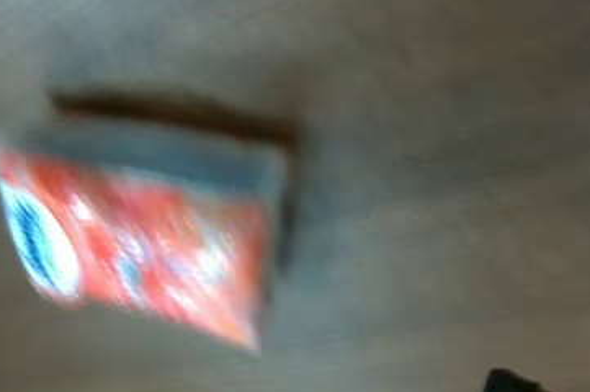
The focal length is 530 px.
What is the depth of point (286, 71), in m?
0.127
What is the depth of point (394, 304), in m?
0.156
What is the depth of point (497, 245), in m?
0.135
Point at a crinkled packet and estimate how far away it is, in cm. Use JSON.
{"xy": [143, 200], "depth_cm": 12.3}
